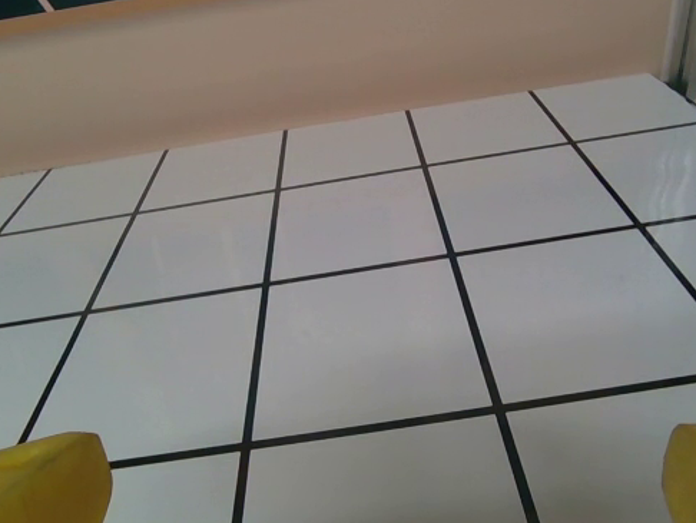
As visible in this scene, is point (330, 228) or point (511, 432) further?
point (330, 228)

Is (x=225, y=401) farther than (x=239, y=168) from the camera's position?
No

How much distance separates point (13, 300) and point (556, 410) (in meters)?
0.301

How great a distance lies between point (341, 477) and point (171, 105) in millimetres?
371

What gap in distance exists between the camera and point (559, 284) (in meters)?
0.267

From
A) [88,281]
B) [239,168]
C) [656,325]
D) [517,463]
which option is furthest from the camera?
[239,168]

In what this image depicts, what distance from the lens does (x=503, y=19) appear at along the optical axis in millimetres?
445

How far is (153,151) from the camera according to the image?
1.624 feet

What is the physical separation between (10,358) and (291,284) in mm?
146

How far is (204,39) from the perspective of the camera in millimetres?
450

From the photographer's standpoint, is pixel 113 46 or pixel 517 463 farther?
pixel 113 46

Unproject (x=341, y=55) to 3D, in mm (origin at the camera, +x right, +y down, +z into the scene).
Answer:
(-5, -168, 458)

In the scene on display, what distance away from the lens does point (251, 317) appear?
0.937 ft

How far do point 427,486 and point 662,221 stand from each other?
0.195 m

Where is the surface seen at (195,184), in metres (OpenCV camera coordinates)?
(-0.110, -0.056, 0.413)

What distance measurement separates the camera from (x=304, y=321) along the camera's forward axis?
0.909ft

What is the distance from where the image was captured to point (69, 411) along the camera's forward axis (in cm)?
25.7

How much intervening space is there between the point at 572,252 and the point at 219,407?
185mm

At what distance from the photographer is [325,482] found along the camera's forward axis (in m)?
0.207

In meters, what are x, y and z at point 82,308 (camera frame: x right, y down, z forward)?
(-0.145, 0.026, 0.315)

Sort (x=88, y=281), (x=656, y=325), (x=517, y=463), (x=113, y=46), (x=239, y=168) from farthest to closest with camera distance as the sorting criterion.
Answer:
(x=113, y=46) > (x=239, y=168) > (x=88, y=281) > (x=656, y=325) > (x=517, y=463)

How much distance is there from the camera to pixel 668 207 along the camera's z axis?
0.984 feet

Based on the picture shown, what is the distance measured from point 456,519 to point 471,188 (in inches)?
8.29
